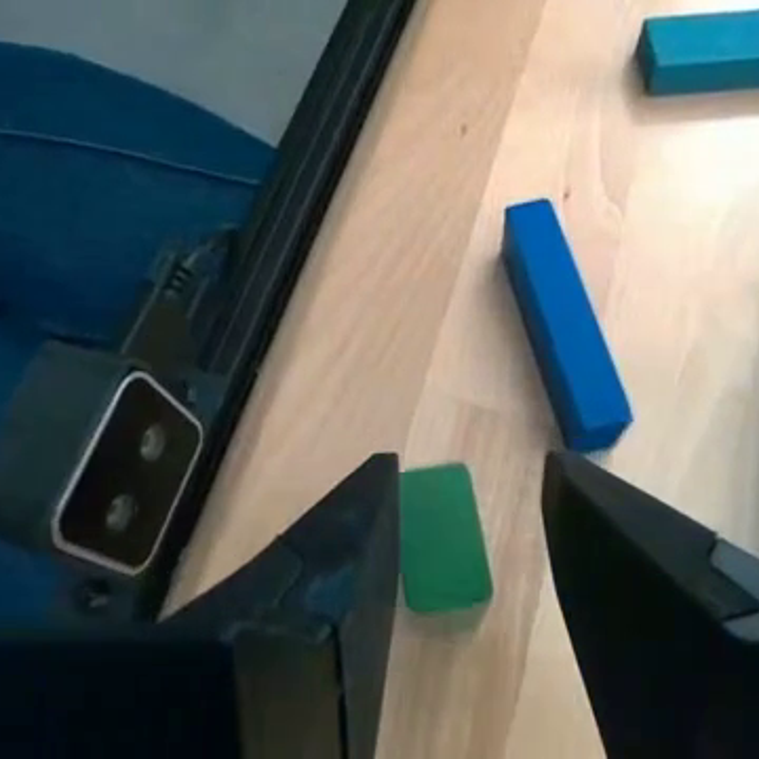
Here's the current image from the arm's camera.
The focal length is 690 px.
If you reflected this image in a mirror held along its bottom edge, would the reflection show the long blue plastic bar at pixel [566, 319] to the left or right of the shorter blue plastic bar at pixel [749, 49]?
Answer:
Left
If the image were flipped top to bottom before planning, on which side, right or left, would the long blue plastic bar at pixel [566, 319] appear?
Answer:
Right
